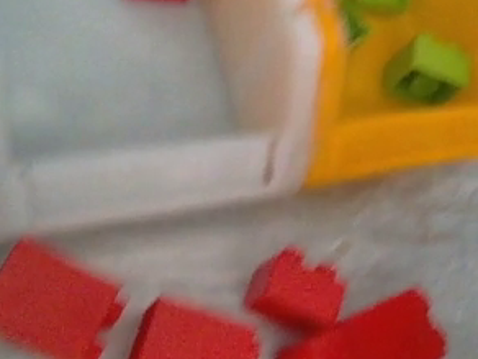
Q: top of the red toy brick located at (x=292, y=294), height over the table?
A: 3.1 centimeters
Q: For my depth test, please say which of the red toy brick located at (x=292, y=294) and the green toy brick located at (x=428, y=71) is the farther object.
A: the green toy brick
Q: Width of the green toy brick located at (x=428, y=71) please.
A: 3.7 centimeters
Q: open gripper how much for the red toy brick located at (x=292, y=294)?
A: 3.7 centimeters
